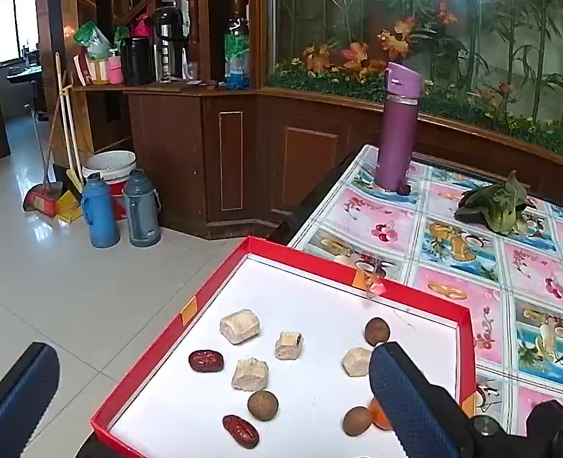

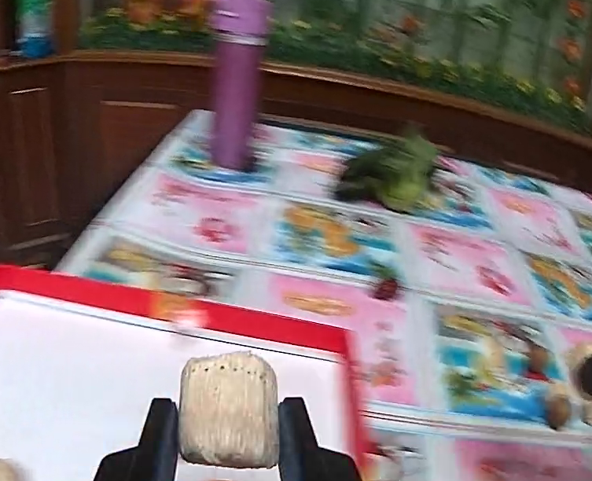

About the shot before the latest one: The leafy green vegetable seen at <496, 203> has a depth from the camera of 52.5 cm.
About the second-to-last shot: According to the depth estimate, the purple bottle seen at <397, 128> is 59.3 cm from the camera.
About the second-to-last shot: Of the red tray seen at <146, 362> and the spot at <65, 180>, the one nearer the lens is the red tray seen at <146, 362>.
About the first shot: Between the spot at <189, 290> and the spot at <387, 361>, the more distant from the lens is the spot at <189, 290>.
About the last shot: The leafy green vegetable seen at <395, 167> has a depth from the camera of 52.0 cm.
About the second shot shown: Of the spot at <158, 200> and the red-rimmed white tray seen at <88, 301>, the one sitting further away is the spot at <158, 200>.
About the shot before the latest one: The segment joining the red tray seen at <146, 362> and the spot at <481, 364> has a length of 31.8 cm.
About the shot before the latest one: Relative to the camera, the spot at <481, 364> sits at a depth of 31.9 cm.
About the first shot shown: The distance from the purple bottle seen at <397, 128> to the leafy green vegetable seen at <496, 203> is 20.7 cm.
